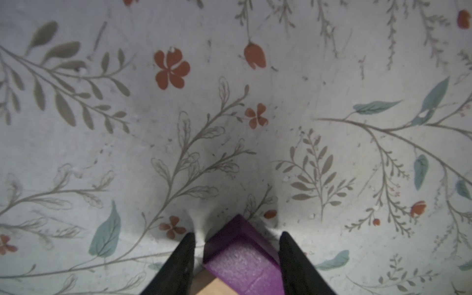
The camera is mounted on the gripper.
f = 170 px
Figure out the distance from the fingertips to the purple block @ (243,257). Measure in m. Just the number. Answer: 0.010
